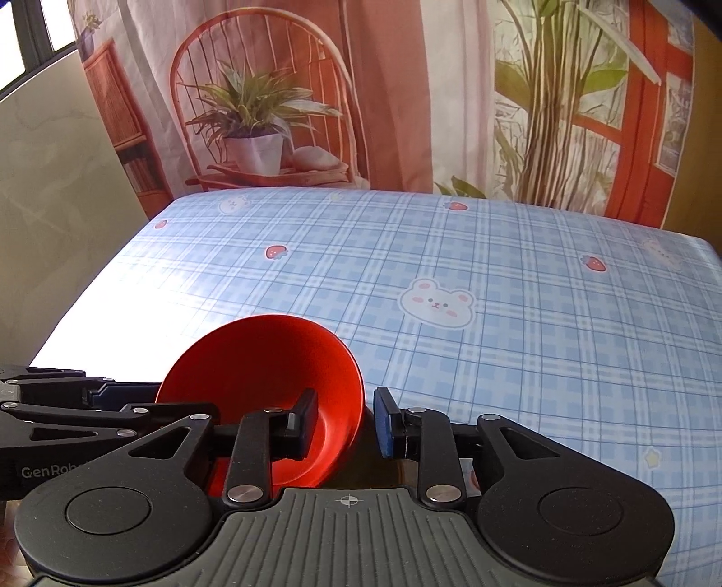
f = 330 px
Relative to the camera, the surface at (293,286) is deeper than the surface at (331,362) by 16.8 centimeters.
The additional distance from the camera to the surface at (506,105), beyond the surface at (143,455), is 30.1 centimeters.
In the real scene, the surface at (146,443) and the surface at (585,358) are separated by 29.5 centimeters, point to point.
Seen from the camera, the surface at (335,291) lies at a depth of 32.6 centimeters.
Compared with the surface at (146,443), the surface at (585,358) is farther from the lens by 16.0 centimeters.
